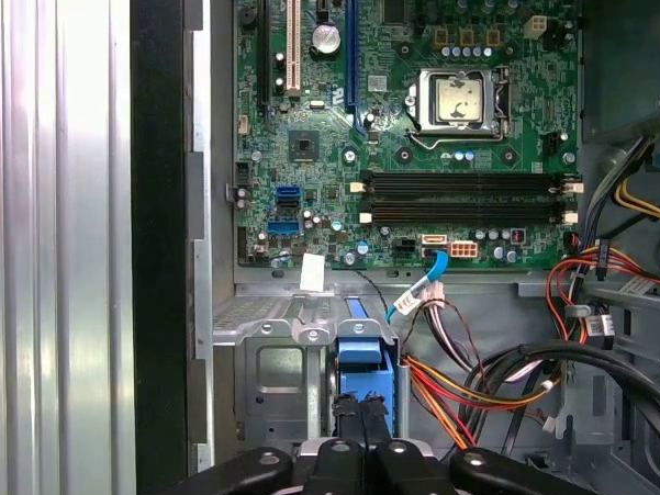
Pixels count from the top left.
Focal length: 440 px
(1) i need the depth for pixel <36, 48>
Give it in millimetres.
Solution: 325
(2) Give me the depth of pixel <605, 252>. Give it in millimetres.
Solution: 277
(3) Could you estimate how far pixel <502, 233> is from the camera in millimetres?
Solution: 305
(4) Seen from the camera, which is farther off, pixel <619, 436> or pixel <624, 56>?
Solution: pixel <619, 436>
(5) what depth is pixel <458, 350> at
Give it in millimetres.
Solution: 293
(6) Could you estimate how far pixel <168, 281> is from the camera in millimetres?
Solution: 155
